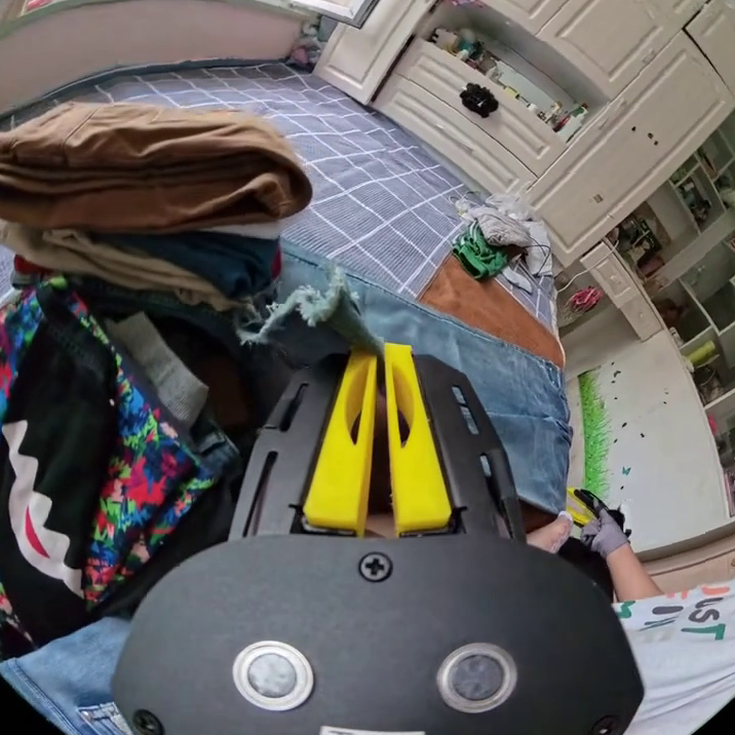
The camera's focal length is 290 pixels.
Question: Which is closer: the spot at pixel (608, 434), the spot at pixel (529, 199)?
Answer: Should be the spot at pixel (529, 199).

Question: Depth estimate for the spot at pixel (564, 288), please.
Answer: The depth is 2.12 m.

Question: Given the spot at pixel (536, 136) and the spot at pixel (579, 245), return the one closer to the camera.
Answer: The spot at pixel (536, 136) is nearer.

